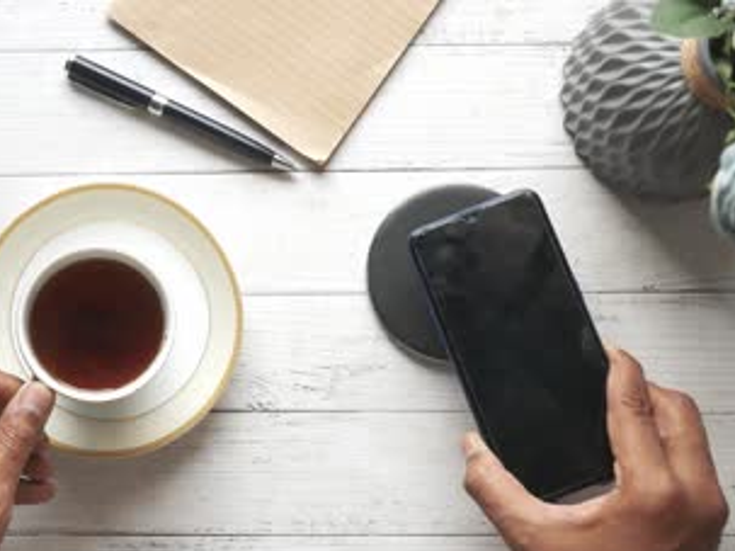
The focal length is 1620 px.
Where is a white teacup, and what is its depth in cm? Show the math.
Pixel: (54, 268)
Edges: (49, 248), (129, 396)
Size in pixels = sqrt((129 - 49)**2 + (396 - 248)**2) = 168 px
Physical size ~ 8.4 cm
Depth = focal length * physical size / size in pixels = 1620 * 8.4 / 168 = 81.0 cm
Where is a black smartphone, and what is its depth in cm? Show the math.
Pixel: (520, 341)
Edges: (471, 209), (576, 489)
Size in pixels = sqrt((576 - 471)**2 + (489 - 209)**2) = 299 px
Physical size ~ 15.5 cm
Depth = focal length * physical size / size in pixels = 1620 * 15.5 / 299 = 84.0 cm
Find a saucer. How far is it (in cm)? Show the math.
Pixel: (190, 341)
Edges: (44, 200), (197, 421)
Size in pixels = sqrt((197 - 44)**2 + (421 - 200)**2) = 269 px
Physical size ~ 14.1 cm
Depth = focal length * physical size / size in pixels = 1620 * 14.1 / 269 = 84.9 cm
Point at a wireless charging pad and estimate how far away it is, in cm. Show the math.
Pixel: (403, 273)
Edges: (396, 343), (430, 190)
Size in pixels = sqrt((430 - 396)**2 + (343 - 190)**2) = 157 px
Physical size ~ 8.5 cm
Depth = focal length * physical size / size in pixels = 1620 * 8.5 / 157 = 87.7 cm
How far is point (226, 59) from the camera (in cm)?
88.9
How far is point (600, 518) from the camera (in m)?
0.795
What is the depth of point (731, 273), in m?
0.883
